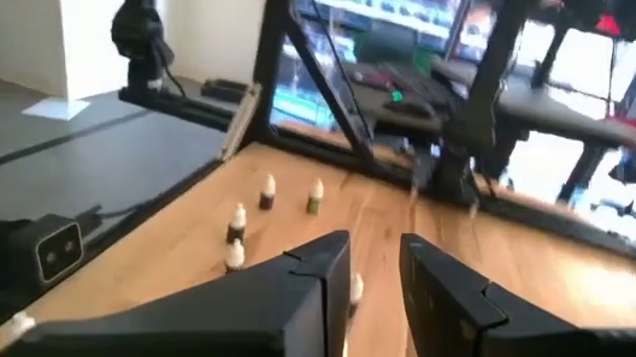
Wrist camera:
nearer to lens (the spot at pixel (x=395, y=100) / the spot at pixel (x=92, y=143)) ... spot at pixel (x=395, y=100)
the spot at pixel (x=98, y=265) depth from viewpoint (inches) ... 15.2
estimated 3D distance, the spot at pixel (x=395, y=100) to the spot at pixel (x=92, y=143) (inches) ... 81.0
the spot at pixel (x=294, y=216) vs the spot at pixel (x=407, y=344) closest ... spot at pixel (x=407, y=344)
camera-to-spot at pixel (x=510, y=55) distance (inches) ... 22.3
viewer distance to the spot at pixel (x=369, y=91) (inches) ... 39.9
